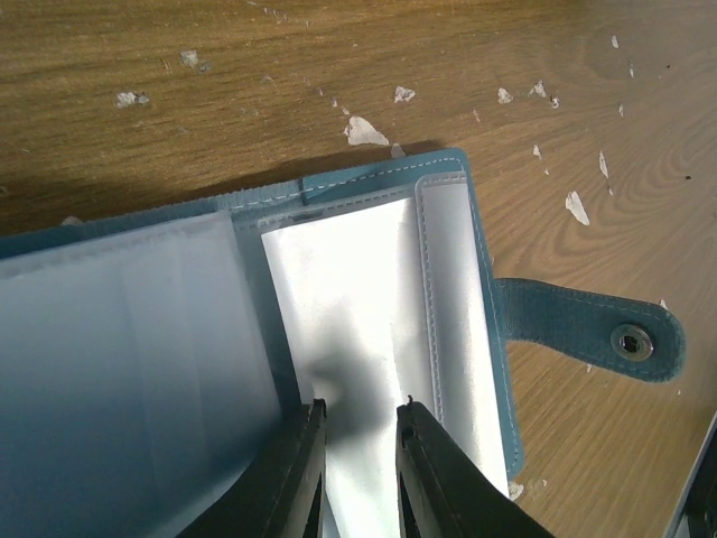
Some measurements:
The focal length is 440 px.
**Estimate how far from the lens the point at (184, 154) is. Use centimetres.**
The depth is 8.2 cm.

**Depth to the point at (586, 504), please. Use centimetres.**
It's roughly 18.9 cm from the lens.

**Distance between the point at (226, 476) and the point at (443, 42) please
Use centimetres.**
Approximately 12.7 cm.

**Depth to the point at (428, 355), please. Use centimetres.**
Approximately 11.0 cm.

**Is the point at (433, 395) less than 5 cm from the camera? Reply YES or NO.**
NO

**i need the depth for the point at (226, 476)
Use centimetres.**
I'd say 8.5 cm.

